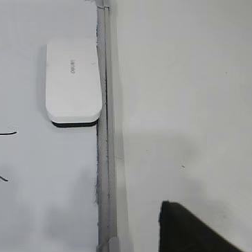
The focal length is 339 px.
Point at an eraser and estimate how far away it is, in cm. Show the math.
Pixel: (73, 81)
Endpoints: (46, 83), (99, 81)
Size in the image = √((99 - 46)² + (83 - 81)²) = 53 px
Physical size ≈ 6.3 cm
Distance from the camera = focal length · physical size / size in the image = 339 · 6.3 / 53 = 40.3 cm
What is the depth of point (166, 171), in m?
0.35
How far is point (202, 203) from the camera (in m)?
0.33
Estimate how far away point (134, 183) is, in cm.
34.1
